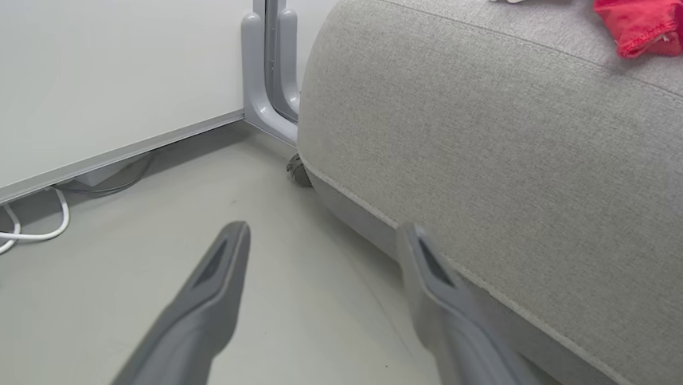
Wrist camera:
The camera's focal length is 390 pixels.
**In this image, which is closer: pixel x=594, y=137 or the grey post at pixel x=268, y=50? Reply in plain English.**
Pixel x=594, y=137 sits closer.

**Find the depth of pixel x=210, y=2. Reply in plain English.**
23.0 inches from the camera.

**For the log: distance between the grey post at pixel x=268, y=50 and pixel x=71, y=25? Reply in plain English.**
Looks like 13.0 inches.

